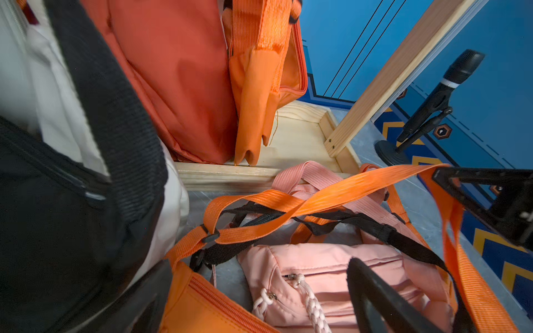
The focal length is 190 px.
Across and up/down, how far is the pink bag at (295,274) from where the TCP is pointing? right by 40 millimetres / down by 120 millimetres
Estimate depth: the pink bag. 219 millimetres
